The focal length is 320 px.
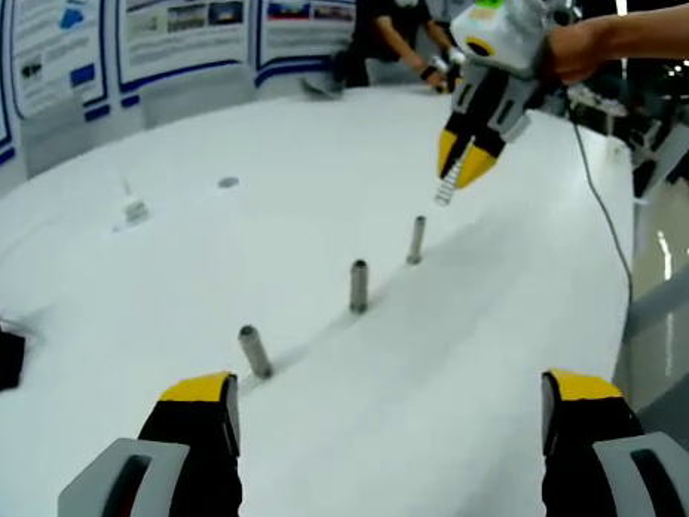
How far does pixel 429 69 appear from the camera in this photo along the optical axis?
3.926 feet

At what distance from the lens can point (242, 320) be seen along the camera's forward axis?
0.289 metres

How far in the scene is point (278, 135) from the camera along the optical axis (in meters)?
0.695

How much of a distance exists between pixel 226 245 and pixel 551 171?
2.326 ft

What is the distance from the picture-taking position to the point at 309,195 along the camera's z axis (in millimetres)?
473

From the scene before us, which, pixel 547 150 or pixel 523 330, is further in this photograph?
pixel 547 150

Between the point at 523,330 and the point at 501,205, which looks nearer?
the point at 523,330

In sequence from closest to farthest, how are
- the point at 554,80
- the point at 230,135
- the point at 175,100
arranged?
the point at 554,80 < the point at 230,135 < the point at 175,100

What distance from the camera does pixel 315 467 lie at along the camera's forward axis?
0.617ft

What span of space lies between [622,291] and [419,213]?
32.2 centimetres

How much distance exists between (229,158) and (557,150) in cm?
91.2

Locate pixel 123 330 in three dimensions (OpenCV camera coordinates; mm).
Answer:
(-231, 79, 263)

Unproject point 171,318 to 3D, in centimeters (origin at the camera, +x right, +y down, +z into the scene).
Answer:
(-17.7, 6.3, 28.3)

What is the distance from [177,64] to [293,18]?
37.08 inches

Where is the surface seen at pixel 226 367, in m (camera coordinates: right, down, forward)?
(-0.103, 0.095, 0.248)

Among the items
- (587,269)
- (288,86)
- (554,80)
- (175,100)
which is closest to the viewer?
(554,80)

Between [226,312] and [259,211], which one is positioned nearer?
[226,312]

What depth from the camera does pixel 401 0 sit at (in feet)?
3.455

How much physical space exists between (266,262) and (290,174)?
0.231m

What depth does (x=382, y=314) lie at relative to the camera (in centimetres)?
30.0

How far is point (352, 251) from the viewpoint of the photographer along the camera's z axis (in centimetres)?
37.3

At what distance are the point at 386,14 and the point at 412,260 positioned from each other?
52.69 inches

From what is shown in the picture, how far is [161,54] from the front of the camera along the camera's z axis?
1.427m
